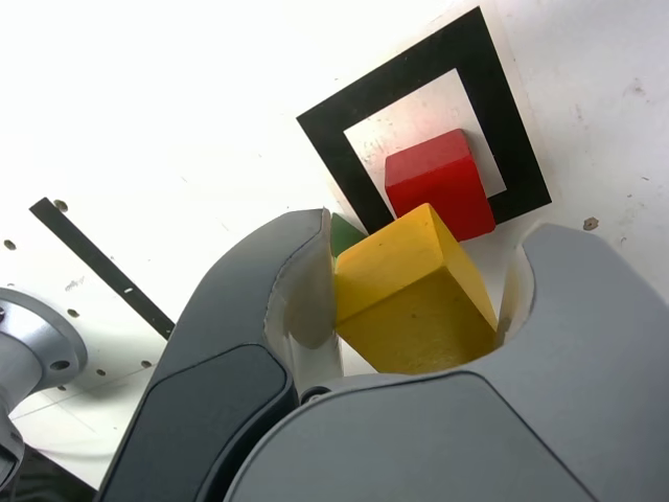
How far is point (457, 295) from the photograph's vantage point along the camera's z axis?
110mm

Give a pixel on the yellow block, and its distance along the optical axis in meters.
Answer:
[408,299], 0.112 meters

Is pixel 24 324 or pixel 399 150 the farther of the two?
pixel 24 324

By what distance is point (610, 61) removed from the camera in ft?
0.590

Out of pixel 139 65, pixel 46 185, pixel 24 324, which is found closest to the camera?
pixel 139 65

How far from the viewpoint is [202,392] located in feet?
0.223

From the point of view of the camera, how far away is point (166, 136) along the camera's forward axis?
22.8 cm

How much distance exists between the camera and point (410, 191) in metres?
0.184

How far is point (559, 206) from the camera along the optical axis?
220mm

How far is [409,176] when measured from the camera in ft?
0.602

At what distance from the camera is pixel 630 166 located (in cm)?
20.4

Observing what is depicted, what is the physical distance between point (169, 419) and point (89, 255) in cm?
26.4

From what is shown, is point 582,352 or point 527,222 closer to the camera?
point 582,352

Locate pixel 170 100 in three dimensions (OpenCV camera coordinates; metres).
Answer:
(-0.086, -0.080, 0.216)

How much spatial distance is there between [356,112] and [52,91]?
0.168m

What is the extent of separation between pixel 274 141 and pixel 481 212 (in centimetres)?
11.3

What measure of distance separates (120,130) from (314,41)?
12.1cm

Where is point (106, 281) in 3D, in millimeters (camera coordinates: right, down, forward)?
(-165, 22, 296)
